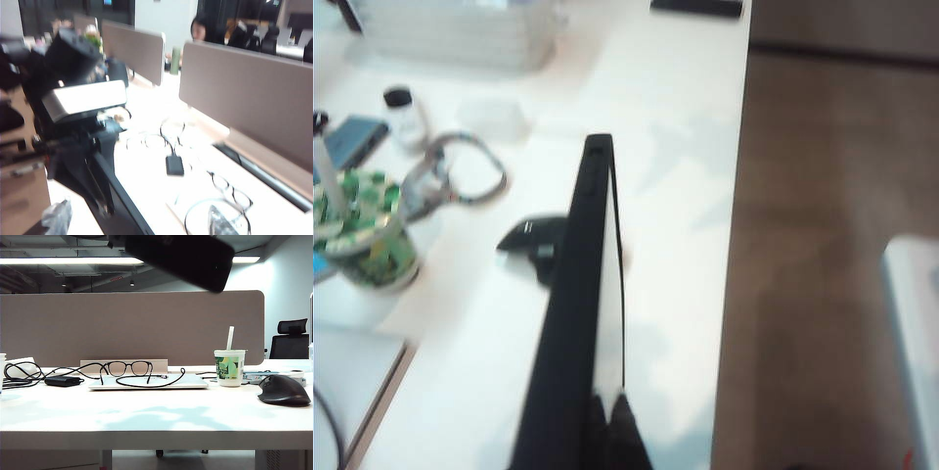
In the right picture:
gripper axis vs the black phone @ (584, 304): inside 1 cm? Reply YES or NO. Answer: NO
